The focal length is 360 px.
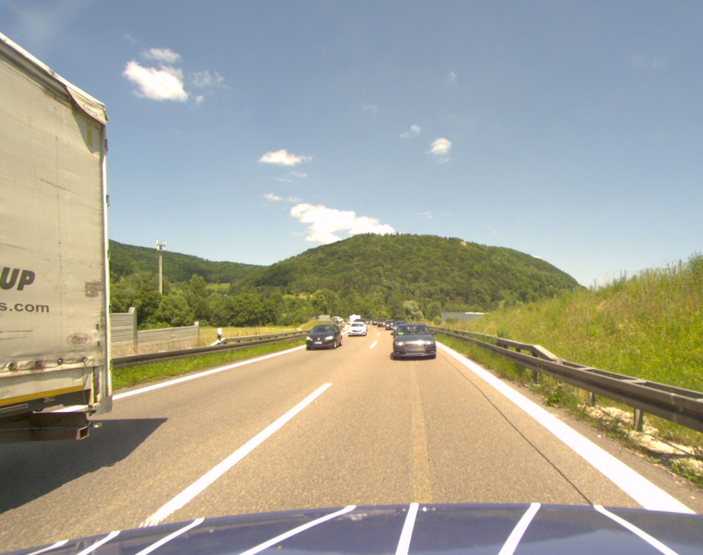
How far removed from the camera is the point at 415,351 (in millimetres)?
13712

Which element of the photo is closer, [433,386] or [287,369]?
[433,386]

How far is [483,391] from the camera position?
7.35 meters

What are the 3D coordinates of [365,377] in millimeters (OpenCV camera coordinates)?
(460, 2972, 10488)

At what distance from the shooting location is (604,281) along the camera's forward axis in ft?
49.9

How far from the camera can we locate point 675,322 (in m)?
8.50

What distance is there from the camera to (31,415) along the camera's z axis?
11.7 ft

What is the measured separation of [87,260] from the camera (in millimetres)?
4279

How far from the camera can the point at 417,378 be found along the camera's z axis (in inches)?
376

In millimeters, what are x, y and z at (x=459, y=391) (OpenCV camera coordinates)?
(2474, 2565, 7574)

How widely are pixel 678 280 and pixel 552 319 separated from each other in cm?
590

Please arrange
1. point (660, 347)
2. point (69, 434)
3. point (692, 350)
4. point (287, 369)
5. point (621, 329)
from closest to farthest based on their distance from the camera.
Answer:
point (69, 434), point (692, 350), point (660, 347), point (621, 329), point (287, 369)

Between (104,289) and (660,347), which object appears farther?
(660,347)

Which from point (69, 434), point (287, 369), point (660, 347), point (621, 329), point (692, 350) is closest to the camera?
point (69, 434)

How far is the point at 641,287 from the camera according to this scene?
12364 millimetres

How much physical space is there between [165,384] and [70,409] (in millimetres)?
7680

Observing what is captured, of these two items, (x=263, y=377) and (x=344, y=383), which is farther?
(x=263, y=377)

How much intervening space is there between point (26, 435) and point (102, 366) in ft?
2.98

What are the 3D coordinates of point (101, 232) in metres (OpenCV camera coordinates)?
(-2.60, -0.44, 4.49)

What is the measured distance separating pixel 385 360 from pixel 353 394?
20.5 feet

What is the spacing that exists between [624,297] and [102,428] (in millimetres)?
14047

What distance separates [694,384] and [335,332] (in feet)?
56.3

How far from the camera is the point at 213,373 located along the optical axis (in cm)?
1282
